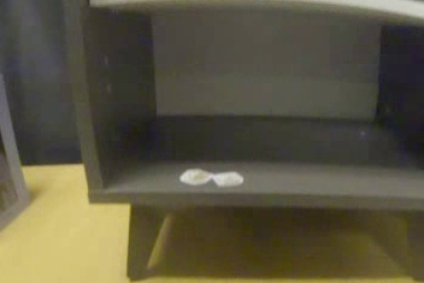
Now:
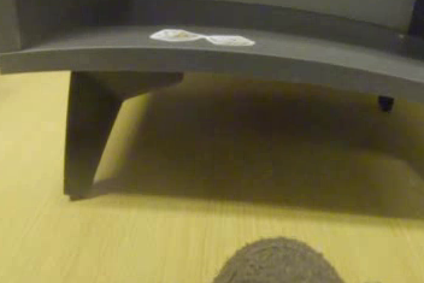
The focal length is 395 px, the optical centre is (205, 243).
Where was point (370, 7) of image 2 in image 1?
[342, 105]
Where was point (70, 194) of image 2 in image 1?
[130, 278]
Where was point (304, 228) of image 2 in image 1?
out of view
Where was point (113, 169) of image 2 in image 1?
[160, 258]
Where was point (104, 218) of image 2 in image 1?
out of view
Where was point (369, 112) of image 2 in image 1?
hidden
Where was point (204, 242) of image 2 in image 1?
out of view
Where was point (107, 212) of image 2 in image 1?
out of view
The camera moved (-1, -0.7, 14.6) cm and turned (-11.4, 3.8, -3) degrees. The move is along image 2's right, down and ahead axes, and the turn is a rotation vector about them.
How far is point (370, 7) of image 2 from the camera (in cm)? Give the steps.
In image 1: (342, 105)
Lens distortion: too large to triangulate
Depth by eye ≈ 37.6 cm
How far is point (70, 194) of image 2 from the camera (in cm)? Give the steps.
In image 1: (130, 278)
Lens distortion: too large to triangulate
Depth by eye ≈ 27.1 cm
